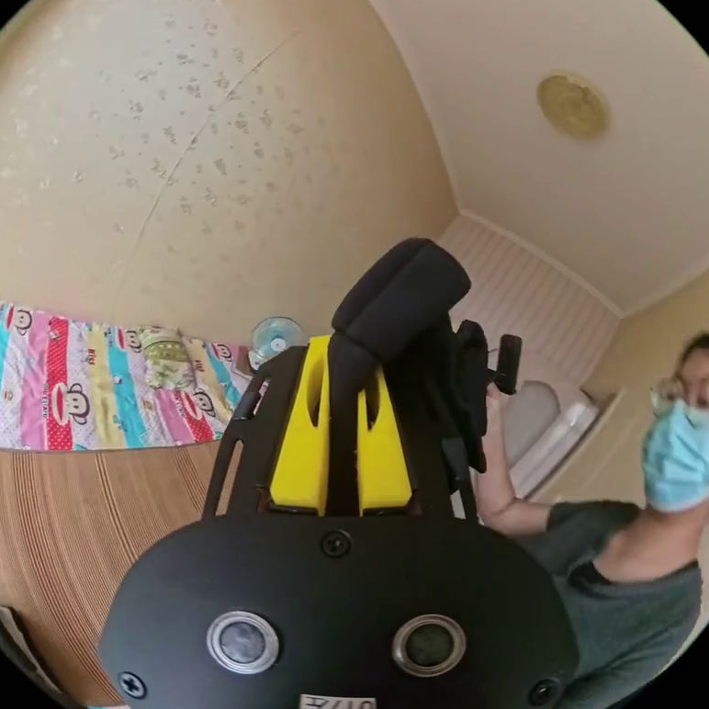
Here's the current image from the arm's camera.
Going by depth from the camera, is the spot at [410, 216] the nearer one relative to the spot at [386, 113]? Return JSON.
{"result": false}
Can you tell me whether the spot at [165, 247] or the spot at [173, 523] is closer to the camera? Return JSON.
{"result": "spot at [173, 523]"}
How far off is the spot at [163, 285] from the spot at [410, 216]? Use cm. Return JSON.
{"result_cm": 196}
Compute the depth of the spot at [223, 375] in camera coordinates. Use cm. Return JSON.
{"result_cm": 140}
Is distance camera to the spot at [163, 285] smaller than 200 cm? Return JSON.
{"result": true}
